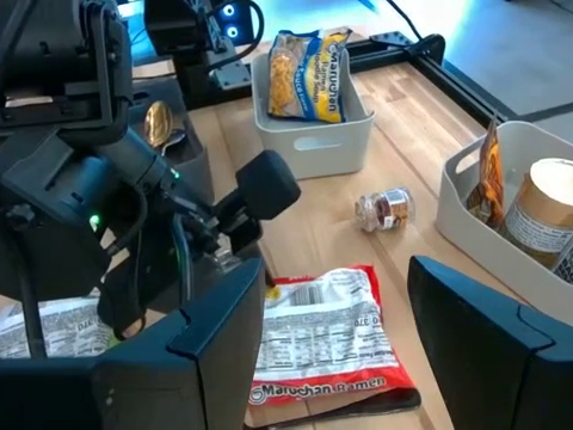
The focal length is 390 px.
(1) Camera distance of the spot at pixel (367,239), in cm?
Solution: About 41.8 cm
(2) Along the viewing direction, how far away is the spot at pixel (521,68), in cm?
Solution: About 222.0 cm
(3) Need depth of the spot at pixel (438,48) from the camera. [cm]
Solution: About 65.4 cm
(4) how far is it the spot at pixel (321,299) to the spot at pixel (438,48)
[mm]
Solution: About 535 mm
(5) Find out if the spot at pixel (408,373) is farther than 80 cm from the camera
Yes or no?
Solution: No
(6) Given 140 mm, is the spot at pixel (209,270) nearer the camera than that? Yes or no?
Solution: No
